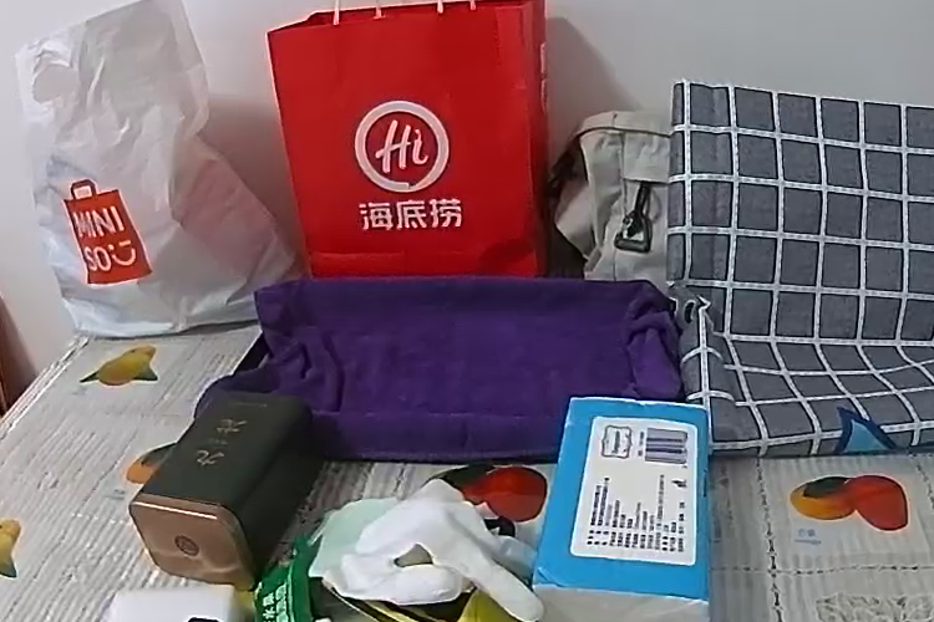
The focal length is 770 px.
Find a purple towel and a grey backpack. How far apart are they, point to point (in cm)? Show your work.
Purple towel: pixel (427, 367), depth ≈ 62.2 cm
Grey backpack: pixel (614, 166), depth ≈ 65.8 cm
Offset in the image plane ≈ 24.0 cm
Depth offset = 65.8 - 62.2 = 3.6 cm
Distance = √(offset in the image plane² + depth offset²) = √(24.0² + 3.6²) = 24.3 cm
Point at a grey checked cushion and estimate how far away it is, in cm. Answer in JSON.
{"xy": [815, 215], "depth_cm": 60.0}
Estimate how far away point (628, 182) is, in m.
0.662
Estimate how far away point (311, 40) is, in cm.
58.0
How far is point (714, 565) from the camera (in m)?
0.452
